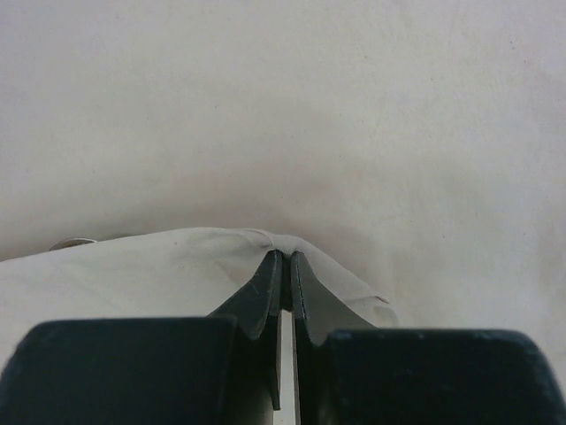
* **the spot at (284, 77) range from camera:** 22.0 centimetres.
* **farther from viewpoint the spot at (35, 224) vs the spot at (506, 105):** The spot at (35, 224).
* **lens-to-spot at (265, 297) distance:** 9.3 centimetres.
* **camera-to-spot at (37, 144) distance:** 24.0 centimetres.
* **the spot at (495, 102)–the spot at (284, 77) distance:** 13.2 centimetres.
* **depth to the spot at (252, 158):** 22.9 centimetres.
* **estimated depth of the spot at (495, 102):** 21.2 centimetres.
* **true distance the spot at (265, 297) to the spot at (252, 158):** 15.1 centimetres.
